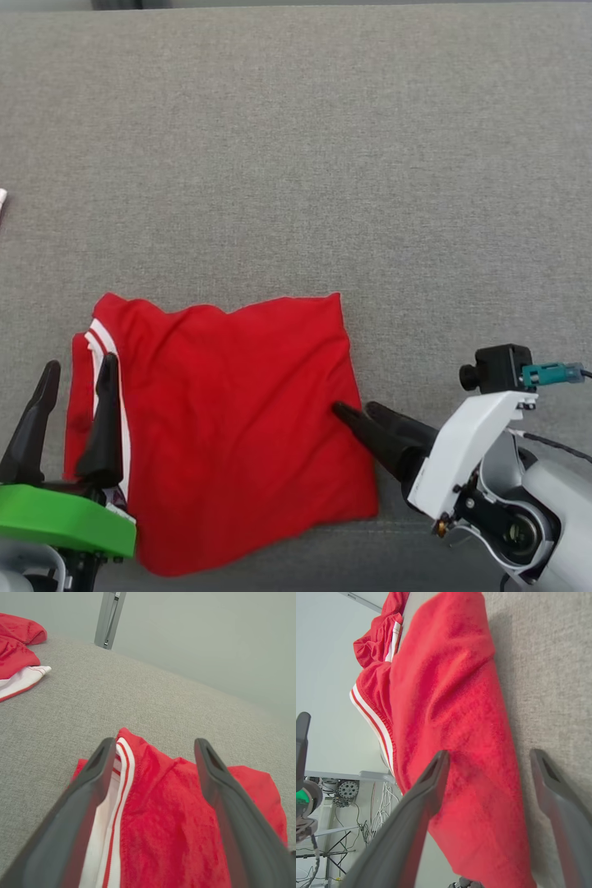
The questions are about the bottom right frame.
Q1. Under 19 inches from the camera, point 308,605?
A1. nope

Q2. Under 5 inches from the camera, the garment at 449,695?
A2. yep

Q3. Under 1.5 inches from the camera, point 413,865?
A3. nope

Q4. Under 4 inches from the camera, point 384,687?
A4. nope

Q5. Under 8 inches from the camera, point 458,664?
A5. yep

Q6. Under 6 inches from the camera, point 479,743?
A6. yep

